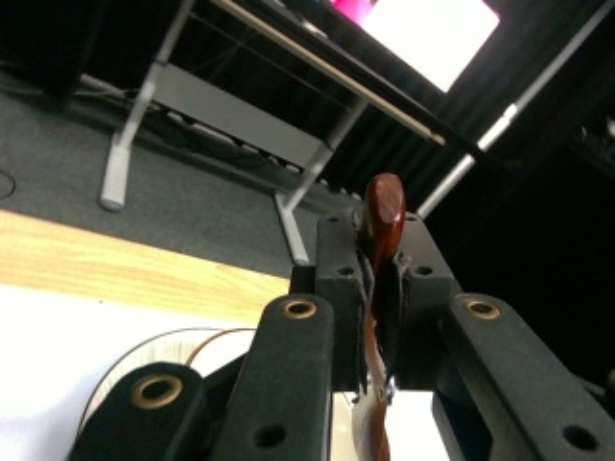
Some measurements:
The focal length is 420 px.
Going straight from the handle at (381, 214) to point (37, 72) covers 1.70 meters.
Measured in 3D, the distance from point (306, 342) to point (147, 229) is 1.43 meters.
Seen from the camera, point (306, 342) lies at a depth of 0.06 meters.
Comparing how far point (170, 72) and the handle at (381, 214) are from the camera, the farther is point (170, 72).
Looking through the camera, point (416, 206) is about 2.81 meters away.
